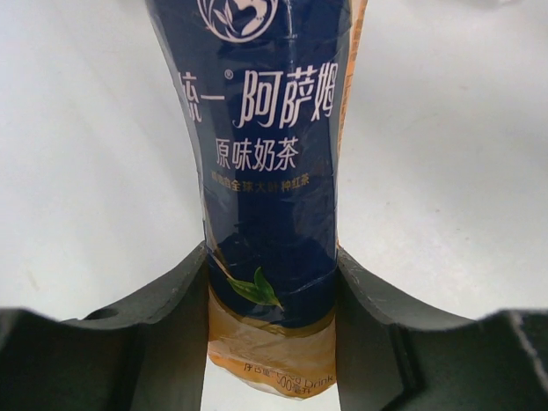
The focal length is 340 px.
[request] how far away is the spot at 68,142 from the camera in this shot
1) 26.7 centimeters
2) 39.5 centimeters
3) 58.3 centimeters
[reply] 2)
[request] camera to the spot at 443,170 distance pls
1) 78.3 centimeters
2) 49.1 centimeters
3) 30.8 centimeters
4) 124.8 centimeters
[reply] 3)
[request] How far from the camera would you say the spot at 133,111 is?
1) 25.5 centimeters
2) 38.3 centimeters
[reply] 2)
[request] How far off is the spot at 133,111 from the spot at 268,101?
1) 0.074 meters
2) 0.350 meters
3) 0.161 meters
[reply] 2)
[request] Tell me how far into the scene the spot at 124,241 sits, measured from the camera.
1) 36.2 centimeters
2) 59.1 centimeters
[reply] 1)
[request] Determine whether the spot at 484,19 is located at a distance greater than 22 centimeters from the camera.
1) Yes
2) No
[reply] 1)
